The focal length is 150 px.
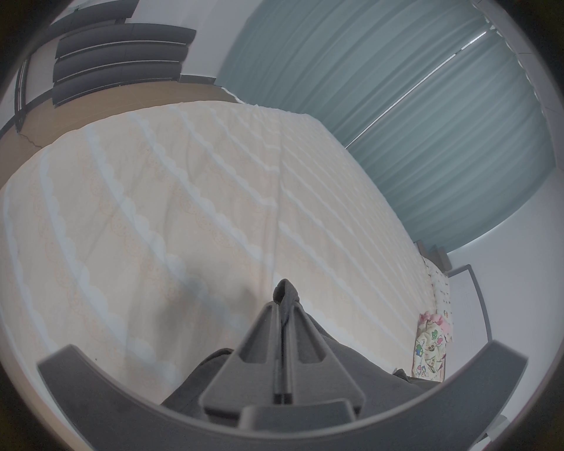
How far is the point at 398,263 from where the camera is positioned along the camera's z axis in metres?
0.529

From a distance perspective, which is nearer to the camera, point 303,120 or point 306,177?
point 306,177

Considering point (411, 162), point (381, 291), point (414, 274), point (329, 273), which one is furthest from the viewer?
point (411, 162)

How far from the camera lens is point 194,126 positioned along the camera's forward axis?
0.217 metres

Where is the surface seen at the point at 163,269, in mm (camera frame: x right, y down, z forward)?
(-110, 41, 118)

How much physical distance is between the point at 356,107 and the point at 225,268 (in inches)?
61.51

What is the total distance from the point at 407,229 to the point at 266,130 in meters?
1.835

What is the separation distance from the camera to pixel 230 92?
4.619 ft

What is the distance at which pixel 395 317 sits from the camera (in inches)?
12.75

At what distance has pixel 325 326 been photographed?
0.190 metres

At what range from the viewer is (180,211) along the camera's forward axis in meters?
0.154

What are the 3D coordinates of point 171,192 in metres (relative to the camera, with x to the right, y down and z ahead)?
(-0.131, -0.040, 0.156)

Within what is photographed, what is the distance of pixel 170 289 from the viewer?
0.374 feet

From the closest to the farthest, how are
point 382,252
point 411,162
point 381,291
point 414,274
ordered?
point 381,291
point 382,252
point 414,274
point 411,162

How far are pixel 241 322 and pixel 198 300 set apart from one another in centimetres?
4.7

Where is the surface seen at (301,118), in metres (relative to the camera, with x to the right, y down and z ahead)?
(0.103, -0.562, 0.701)

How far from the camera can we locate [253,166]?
265 millimetres

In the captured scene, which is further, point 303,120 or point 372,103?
point 372,103

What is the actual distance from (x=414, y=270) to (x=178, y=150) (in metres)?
1.125

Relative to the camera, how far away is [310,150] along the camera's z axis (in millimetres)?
488

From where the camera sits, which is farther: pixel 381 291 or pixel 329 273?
pixel 381 291

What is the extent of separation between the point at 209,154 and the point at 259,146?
0.125 m

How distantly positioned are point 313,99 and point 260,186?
4.777 feet
